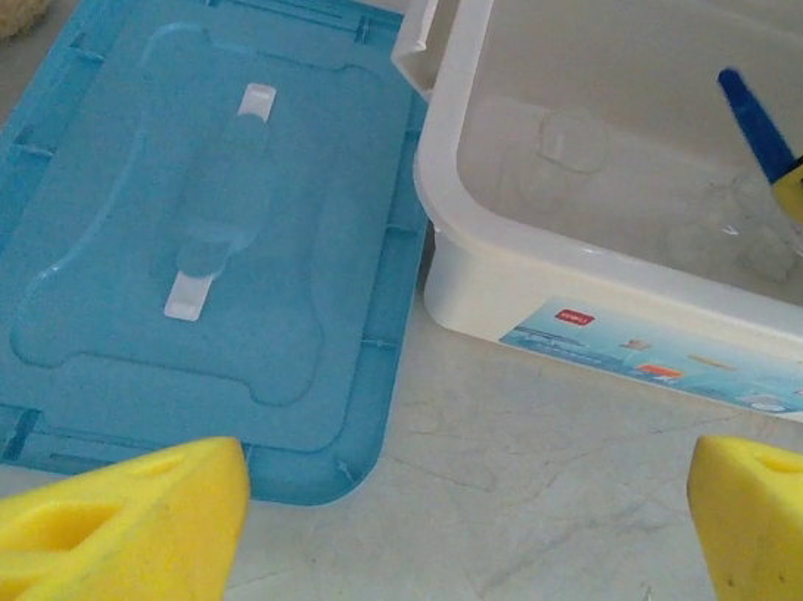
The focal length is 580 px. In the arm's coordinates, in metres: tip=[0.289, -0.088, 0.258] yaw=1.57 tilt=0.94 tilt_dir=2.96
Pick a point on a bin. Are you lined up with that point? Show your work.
Bin: pixel (590, 283)
Where the gripper would land, going straight down: (355, 518)
Gap right in the picture ≈ 0.059 m
Gap up in the picture ≈ 0.066 m
Picture right, in the arm's axes = (cos(yaw), sin(yaw)) = (cos(1.57), sin(1.57)) = (0.001, 1.000)
Picture up, in the arm's axes = (-sin(yaw), cos(yaw)) = (-1.000, 0.001)
Move = gap right · picture right + gap up · picture up = 0.059 · (0.001, 1.000) + 0.066 · (-1.000, 0.001) = (-0.066, 0.059) m
Goal = tip + move = (0.289, -0.088) + (-0.066, 0.059) = (0.223, -0.029) m
Distance to move = √((-0.066)² + 0.059²) = 0.089 m
Lined up (within 0.02 m)? 0.089 ≥ 0.02, so no
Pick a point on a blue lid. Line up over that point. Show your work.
Blue lid: pixel (208, 233)
Where the gripper would land, going straight down: (355, 518)
Gap right in the picture ≈ -0.099 m
Gap up in the picture ≈ 0.154 m
Picture right, in the arm's axes = (cos(yaw), sin(yaw)) = (cos(1.57), sin(1.57)) = (0.001, 1.000)
Picture up, in the arm's axes = (-sin(yaw), cos(yaw)) = (-1.000, 0.001)
Move = gap right · picture right + gap up · picture up = -0.099 · (0.001, 1.000) + 0.154 · (-1.000, 0.001) = (-0.154, -0.099) m
Goal = tip + move = (0.289, -0.088) + (-0.154, -0.099) = (0.135, -0.187) m
Distance to move = √((-0.154)² + (-0.099)²) = 0.183 m
Lined up to begin with (within 0.02 m)? 0.183 ≥ 0.02, so no
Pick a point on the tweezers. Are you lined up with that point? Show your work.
Tweezers: pixel (755, 122)
Where the gripper would land, going straight down: (355, 518)
Gap right in the picture ≈ 0.163 m
Gap up in the picture ≈ 0.166 m
Picture right, in the arm's axes = (cos(yaw), sin(yaw)) = (cos(1.57), sin(1.57)) = (0.001, 1.000)
Picture up, in the arm's axes = (-sin(yaw), cos(yaw)) = (-1.000, 0.001)
Move = gap right · picture right + gap up · picture up = 0.163 · (0.001, 1.000) + 0.166 · (-1.000, 0.001) = (-0.166, 0.163) m
Goal = tip + move = (0.289, -0.088) + (-0.166, 0.163) = (0.123, 0.075) m
Distance to move = √((-0.166)² + 0.163²) = 0.233 m
Lined up (within 0.02 m)? 0.233 ≥ 0.02, so no
